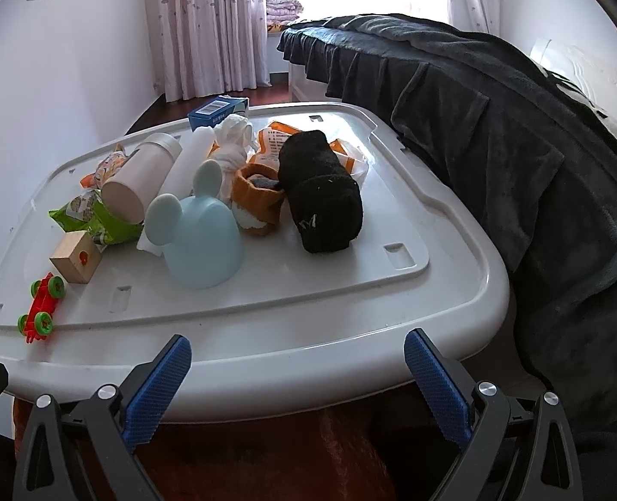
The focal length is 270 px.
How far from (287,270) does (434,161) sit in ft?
0.844

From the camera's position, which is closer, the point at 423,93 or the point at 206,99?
the point at 423,93

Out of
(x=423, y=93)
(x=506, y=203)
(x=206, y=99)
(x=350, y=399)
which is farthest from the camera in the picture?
(x=206, y=99)

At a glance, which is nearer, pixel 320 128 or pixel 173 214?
pixel 173 214

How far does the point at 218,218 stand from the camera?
172 mm

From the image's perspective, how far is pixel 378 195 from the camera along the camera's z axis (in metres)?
0.257

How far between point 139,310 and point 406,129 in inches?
14.69

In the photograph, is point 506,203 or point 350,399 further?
point 506,203

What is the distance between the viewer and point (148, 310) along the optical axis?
0.164 meters

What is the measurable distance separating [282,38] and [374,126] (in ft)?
4.003

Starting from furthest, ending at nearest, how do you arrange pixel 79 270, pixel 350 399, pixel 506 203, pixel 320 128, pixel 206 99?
pixel 206 99
pixel 320 128
pixel 506 203
pixel 79 270
pixel 350 399

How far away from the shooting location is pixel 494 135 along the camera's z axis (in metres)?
0.206

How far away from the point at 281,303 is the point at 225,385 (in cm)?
6.7

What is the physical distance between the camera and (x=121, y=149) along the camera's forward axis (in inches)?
11.47

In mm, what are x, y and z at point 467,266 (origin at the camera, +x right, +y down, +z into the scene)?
(138, 13, 200)

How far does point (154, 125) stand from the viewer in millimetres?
1394

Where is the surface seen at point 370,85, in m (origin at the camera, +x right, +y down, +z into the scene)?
(0.118, -0.307, 0.414)

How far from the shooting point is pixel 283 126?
10.19 inches

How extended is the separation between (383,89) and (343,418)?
46.6 cm

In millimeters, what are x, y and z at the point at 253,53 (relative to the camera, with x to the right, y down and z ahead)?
(-389, -1473, 1536)

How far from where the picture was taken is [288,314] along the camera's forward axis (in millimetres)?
170

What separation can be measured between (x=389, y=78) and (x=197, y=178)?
37.0cm

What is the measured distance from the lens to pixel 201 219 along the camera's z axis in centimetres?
16.5
